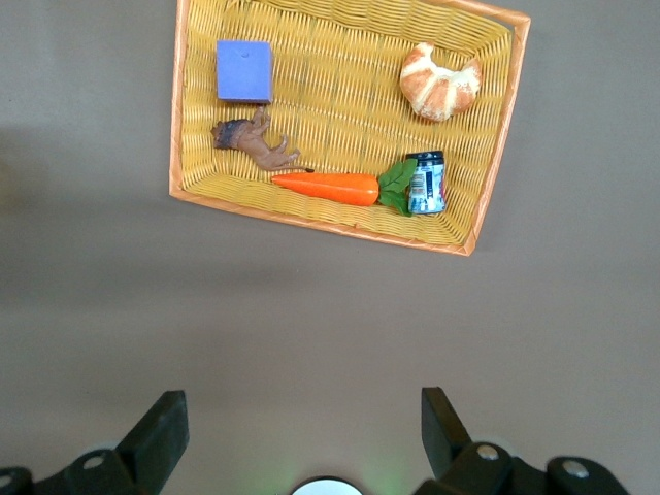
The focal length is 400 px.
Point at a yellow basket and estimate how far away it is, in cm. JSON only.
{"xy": [340, 105], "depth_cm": 52.6}
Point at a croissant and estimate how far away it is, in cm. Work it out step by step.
Location: (438, 93)
Edges: (401, 71), (474, 96)
Span in pixels = √((474 − 401)² + (96 − 71)²) = 77 px
Real span ≈ 9.4 cm
Distance from the camera = focal length × real span ÷ span in pixels = 400 × 9.4 ÷ 77 = 48.8 cm
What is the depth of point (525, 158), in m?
0.546
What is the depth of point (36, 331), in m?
0.596
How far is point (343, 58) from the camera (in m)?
0.511
